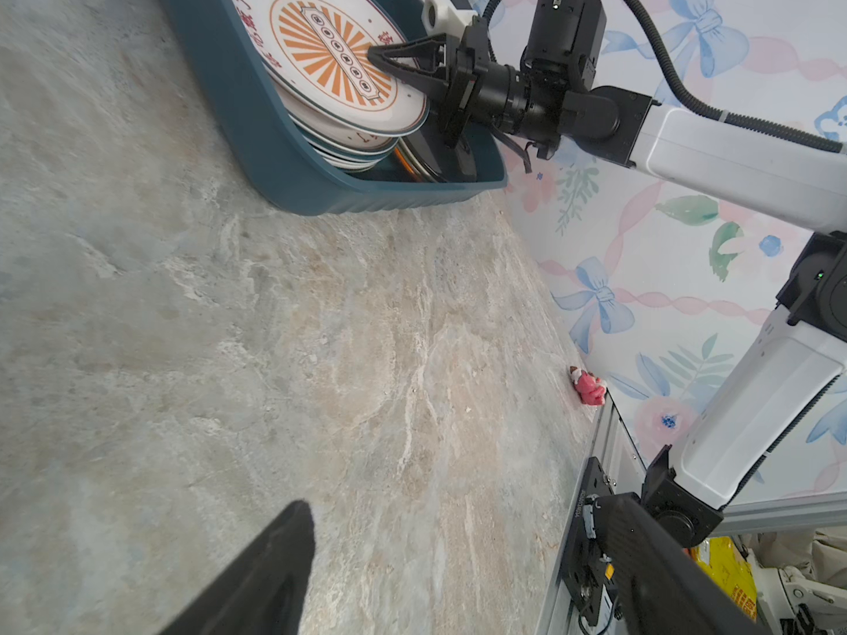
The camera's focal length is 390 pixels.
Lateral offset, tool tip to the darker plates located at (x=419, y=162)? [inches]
left by 2.0 inches
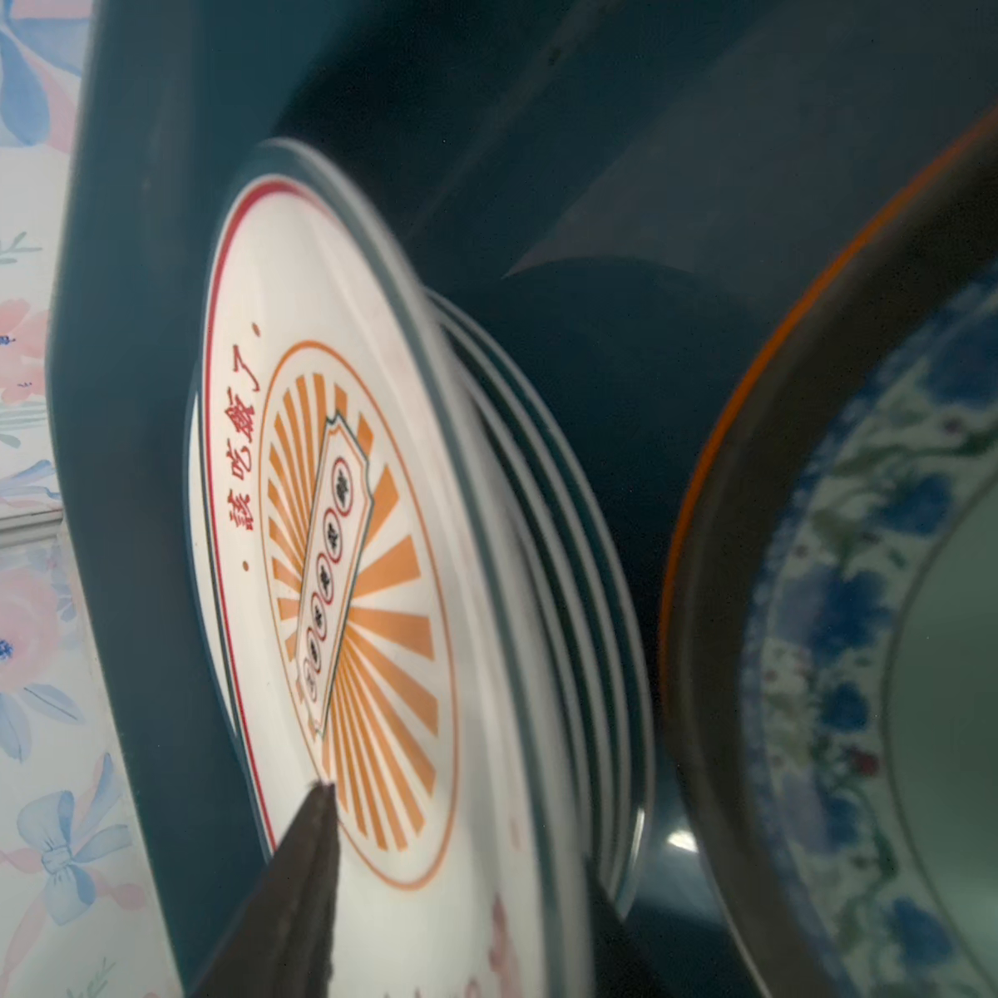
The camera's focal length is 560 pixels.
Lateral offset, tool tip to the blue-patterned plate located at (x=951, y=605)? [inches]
right by 2.5 inches
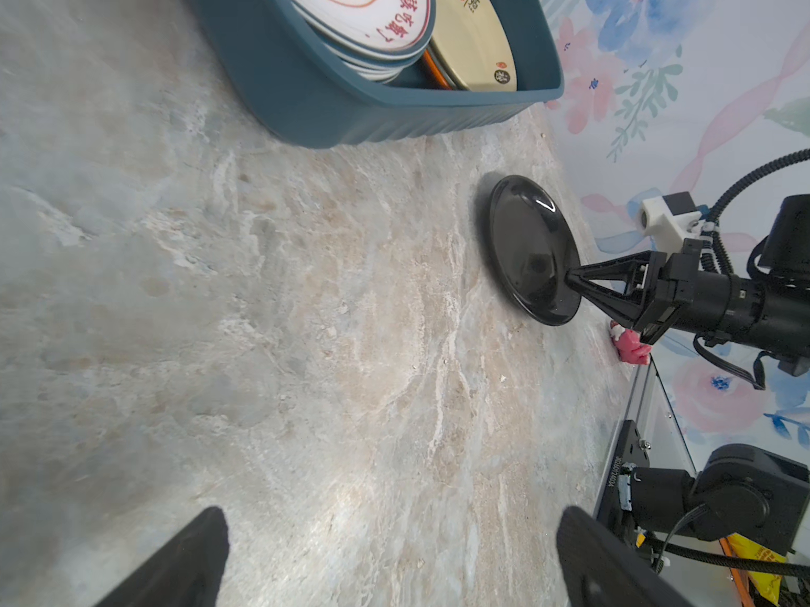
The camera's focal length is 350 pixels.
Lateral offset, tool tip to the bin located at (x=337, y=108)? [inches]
left by 1.1 inches
